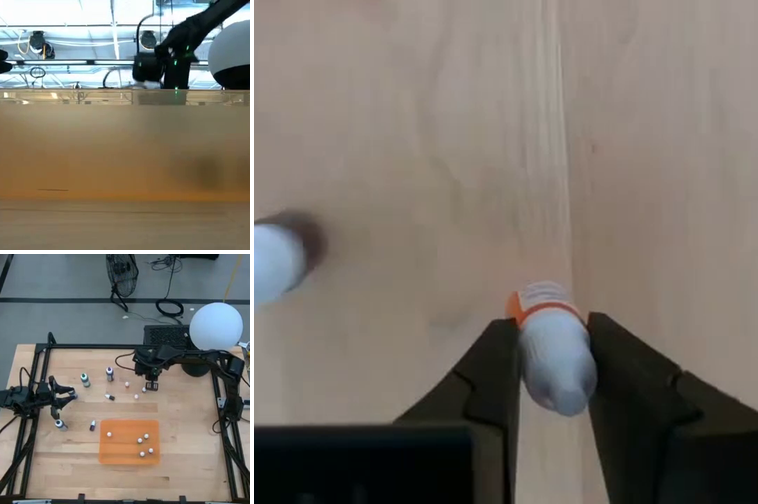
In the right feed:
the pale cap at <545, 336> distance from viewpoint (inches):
4
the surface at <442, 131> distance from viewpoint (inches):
5
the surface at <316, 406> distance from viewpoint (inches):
5
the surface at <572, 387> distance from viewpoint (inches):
3
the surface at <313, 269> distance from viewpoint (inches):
5
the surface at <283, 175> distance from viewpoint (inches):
5
